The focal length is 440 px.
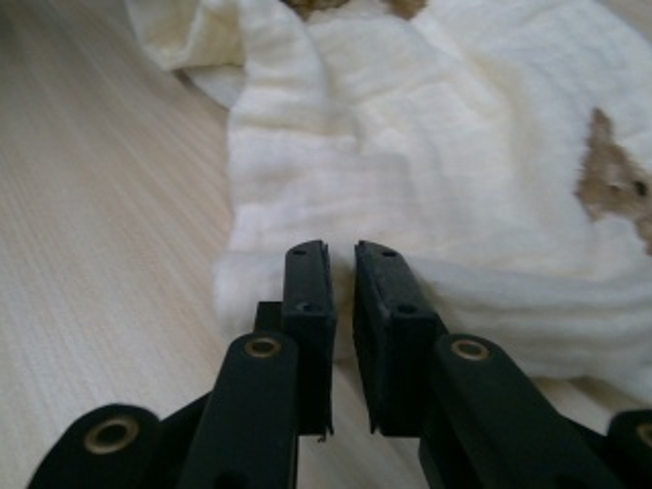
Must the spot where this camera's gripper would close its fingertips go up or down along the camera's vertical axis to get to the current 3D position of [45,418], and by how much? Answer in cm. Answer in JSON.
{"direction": "down", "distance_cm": 4.3}

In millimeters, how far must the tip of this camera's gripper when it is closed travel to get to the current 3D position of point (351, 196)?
23

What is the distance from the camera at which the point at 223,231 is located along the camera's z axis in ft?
0.47

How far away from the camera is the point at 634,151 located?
0.14 metres

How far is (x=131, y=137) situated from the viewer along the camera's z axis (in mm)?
166

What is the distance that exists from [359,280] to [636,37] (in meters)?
0.13

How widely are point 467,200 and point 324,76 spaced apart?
62 mm

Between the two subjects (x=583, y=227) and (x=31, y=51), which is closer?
(x=583, y=227)

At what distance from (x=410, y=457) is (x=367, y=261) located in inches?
2.23

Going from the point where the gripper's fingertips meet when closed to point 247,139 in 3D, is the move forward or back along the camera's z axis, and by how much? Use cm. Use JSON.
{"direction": "forward", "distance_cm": 2.7}

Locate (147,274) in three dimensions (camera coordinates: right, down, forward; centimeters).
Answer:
(-5.7, 1.0, 13.9)

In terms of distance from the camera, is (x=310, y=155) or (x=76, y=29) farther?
(x=76, y=29)

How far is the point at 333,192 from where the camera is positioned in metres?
0.12

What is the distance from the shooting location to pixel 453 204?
0.436 ft

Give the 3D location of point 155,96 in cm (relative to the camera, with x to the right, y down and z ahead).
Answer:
(-6.9, -6.0, 17.5)

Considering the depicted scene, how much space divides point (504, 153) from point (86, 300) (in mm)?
140

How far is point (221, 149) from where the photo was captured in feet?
0.53

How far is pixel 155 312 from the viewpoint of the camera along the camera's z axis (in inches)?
5.22

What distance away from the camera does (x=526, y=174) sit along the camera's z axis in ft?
0.45

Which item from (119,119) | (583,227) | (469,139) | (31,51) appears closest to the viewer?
(583,227)

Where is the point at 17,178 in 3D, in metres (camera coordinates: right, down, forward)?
(-0.118, -0.025, 0.160)

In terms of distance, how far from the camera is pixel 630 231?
0.13m

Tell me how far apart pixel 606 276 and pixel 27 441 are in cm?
15.5

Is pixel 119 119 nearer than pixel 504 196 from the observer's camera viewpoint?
No

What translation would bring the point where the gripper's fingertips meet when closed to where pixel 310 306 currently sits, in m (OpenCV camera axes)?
(-0.003, 0.004, -0.037)

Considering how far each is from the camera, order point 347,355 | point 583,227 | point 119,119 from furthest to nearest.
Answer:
point 119,119
point 583,227
point 347,355

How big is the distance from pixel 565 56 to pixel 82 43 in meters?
0.20
